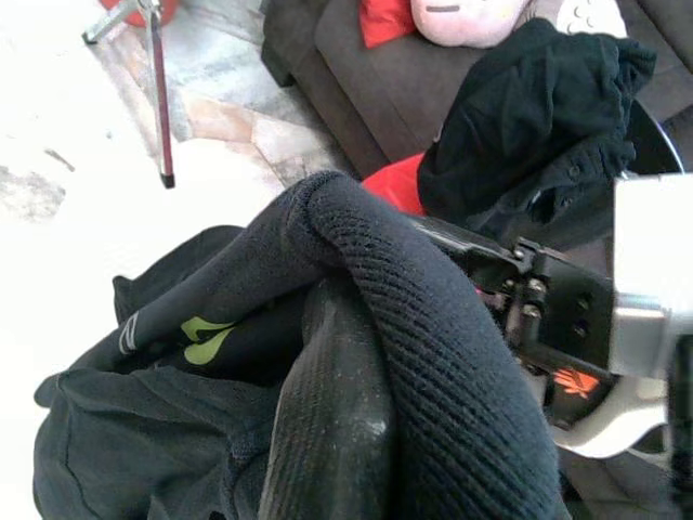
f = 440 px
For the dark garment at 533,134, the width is 216mm.
